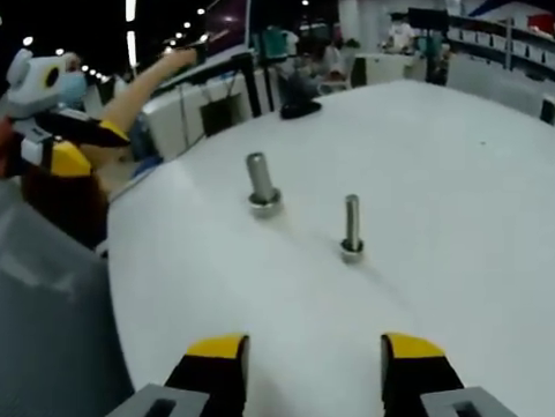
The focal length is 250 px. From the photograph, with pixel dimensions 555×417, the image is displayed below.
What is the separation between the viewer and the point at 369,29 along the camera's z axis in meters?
2.92

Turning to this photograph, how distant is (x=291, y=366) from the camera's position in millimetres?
134

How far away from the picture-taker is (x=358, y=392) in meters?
0.11

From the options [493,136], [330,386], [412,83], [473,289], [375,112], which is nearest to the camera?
[330,386]

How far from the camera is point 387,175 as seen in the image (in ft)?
0.94

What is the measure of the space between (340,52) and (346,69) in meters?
0.17

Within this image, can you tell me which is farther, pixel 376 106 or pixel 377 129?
pixel 376 106

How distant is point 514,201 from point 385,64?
3040mm

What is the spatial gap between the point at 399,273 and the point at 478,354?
92 mm

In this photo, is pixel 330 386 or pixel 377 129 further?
pixel 377 129

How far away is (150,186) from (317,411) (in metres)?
0.43

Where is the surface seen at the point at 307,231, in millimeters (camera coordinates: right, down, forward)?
(29, 22, 233)

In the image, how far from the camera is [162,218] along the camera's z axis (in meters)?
0.31

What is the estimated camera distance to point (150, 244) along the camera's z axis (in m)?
0.27

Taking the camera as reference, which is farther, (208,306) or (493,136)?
(493,136)

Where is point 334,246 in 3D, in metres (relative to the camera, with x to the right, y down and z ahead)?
(0.050, 0.034, 0.211)

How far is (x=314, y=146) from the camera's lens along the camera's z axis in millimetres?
391

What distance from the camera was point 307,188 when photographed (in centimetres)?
29.2

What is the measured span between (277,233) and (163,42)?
17.157ft

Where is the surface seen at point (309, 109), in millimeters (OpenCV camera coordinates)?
(71, -235, 541)

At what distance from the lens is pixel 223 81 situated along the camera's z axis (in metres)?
1.81

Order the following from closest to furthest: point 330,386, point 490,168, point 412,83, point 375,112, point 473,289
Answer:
point 330,386 < point 473,289 < point 490,168 < point 375,112 < point 412,83

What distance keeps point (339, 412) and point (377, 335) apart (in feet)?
0.19
